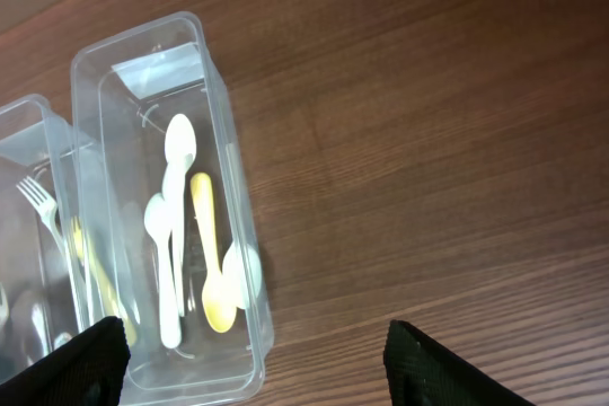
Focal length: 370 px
Prompt: Distance between end-effector fingertips and the yellow spoon @ (219, 308)?
[A] 264 millimetres
[B] 580 millimetres
Response: A

Prompt: How much more forward travel do the fingers need to be level with the white spoon @ (157, 219)?
[A] 459 millimetres
[B] 274 millimetres
Response: B

Prompt: For the white spoon @ (157, 219), what's the left/right correction for the gripper?
[A] right by 106 millimetres
[B] left by 106 millimetres
Response: B

